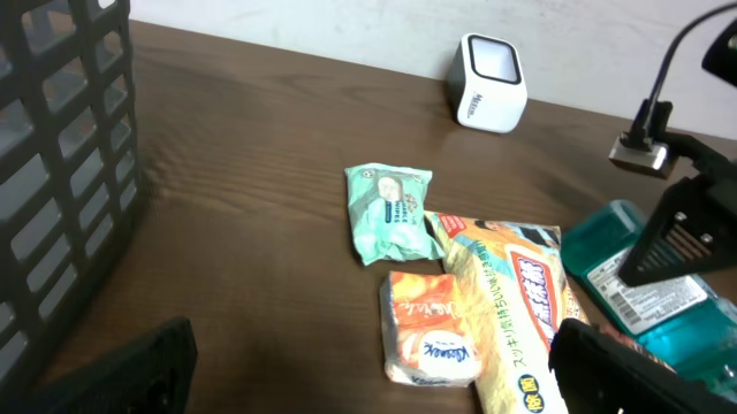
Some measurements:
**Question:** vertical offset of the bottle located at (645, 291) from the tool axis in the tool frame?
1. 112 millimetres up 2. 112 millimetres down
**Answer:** 2.

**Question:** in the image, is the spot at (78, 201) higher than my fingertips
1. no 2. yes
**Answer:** 2.

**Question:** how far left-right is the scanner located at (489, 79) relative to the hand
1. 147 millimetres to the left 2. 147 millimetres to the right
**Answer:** 2.

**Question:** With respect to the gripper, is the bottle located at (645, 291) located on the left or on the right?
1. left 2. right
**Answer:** 2.

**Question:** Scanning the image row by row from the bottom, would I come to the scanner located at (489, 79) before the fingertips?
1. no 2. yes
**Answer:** 1.

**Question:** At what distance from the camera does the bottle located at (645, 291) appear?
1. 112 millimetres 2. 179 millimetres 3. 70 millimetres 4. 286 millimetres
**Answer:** 4.

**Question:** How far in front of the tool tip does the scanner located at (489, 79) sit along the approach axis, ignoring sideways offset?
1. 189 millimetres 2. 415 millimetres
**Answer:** 2.

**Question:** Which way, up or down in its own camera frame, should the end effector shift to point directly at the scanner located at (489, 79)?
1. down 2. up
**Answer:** 2.

